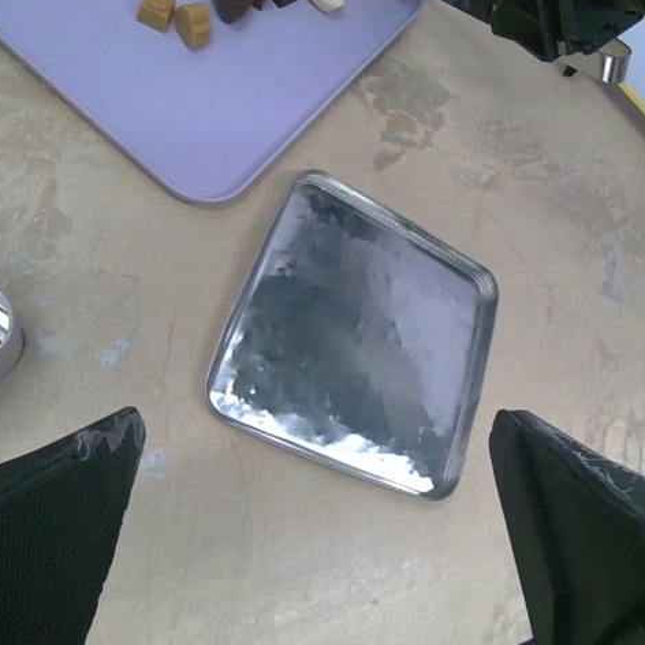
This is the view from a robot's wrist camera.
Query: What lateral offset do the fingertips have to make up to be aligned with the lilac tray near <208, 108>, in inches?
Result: Left: 3.8 inches.
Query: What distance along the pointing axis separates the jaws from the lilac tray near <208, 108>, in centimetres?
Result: 29.6 centimetres.
